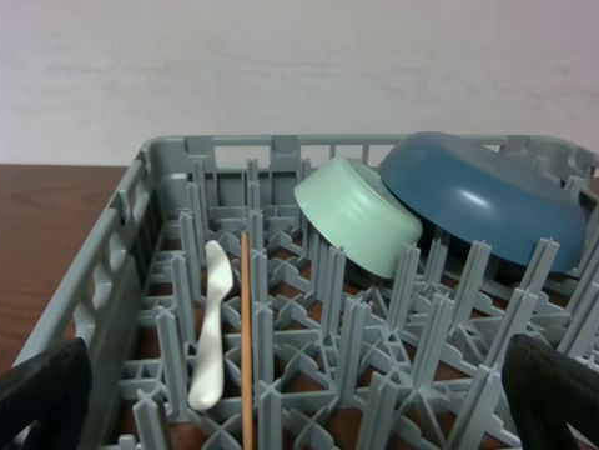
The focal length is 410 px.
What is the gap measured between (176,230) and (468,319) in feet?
0.975

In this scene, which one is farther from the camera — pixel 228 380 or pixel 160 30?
pixel 160 30

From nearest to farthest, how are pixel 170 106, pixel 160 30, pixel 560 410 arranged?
pixel 560 410
pixel 160 30
pixel 170 106

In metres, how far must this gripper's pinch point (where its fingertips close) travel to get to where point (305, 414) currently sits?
0.032

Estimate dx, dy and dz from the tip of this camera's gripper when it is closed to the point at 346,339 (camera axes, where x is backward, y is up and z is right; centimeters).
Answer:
(-14.4, -3.3, 2.8)

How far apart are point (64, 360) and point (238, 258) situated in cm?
31.2

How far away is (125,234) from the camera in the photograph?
0.315 meters

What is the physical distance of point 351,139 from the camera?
45.1 cm

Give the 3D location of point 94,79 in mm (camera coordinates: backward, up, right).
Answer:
(-535, 194, -274)

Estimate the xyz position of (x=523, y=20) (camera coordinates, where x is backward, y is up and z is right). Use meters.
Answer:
(-0.524, 0.266, 0.292)

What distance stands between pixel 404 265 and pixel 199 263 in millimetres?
179

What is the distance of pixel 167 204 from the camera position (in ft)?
1.446

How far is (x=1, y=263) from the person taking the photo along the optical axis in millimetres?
393

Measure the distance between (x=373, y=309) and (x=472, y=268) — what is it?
91 mm

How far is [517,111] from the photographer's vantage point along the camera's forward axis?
584mm

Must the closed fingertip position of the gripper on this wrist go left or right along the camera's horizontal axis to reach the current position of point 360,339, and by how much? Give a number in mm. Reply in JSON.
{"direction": "right", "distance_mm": 36}

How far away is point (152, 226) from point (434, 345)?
0.278 metres

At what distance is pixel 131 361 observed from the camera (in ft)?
0.907

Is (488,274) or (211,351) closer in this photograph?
(211,351)

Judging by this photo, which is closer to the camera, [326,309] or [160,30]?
[326,309]

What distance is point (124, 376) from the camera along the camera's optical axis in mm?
273

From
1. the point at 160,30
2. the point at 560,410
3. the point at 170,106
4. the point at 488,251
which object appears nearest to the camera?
the point at 560,410

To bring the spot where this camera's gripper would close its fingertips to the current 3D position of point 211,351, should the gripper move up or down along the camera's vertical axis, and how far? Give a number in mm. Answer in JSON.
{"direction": "down", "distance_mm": 51}

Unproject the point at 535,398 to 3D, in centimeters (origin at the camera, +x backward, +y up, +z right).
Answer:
(-8.1, -3.5, 4.7)

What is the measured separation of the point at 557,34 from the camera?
533mm

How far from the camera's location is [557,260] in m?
0.322

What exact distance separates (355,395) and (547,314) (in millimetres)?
188
